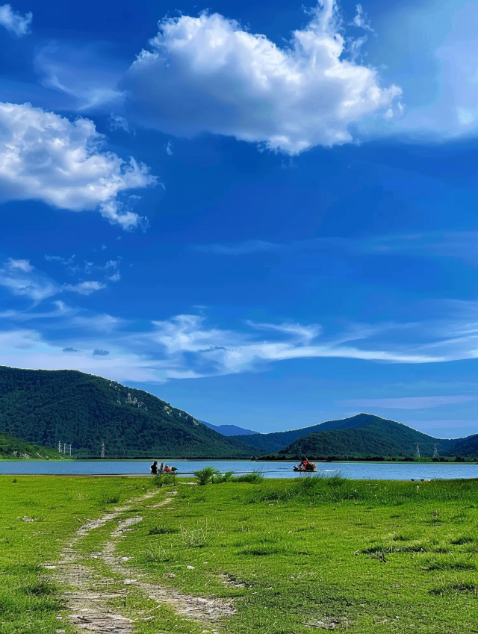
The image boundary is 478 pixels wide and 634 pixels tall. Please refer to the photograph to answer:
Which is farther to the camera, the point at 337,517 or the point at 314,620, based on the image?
the point at 337,517

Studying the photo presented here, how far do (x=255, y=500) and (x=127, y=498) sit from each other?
35.0 ft

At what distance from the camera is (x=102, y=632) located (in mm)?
9203

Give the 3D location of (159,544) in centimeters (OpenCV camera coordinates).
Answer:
(-269, 770, 1791)

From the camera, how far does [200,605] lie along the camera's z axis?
423 inches

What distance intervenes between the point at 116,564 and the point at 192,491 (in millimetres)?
24972

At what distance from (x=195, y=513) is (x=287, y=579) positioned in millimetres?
15646

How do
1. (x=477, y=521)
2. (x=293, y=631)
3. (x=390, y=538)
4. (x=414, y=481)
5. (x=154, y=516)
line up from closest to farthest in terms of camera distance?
(x=293, y=631), (x=390, y=538), (x=477, y=521), (x=154, y=516), (x=414, y=481)

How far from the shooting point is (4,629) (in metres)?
9.23

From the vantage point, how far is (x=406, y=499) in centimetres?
2791

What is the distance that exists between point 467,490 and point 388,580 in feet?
71.1

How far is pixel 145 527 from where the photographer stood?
2272 cm

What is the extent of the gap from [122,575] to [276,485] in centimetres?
2993

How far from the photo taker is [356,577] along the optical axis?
486 inches

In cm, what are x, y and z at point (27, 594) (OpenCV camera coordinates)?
(-463, 606, 1158)

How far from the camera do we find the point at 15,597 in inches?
429

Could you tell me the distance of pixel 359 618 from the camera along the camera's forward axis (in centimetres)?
952

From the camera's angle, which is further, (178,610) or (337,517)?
(337,517)

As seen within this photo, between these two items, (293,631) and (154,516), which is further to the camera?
(154,516)

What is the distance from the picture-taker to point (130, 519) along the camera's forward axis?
26.5 metres

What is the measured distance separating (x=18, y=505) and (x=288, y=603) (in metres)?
24.8

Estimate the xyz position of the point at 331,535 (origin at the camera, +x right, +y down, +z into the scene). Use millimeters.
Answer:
(3184, 7529, 18281)

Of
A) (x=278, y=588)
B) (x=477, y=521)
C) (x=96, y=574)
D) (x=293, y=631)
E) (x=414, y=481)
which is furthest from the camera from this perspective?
(x=414, y=481)
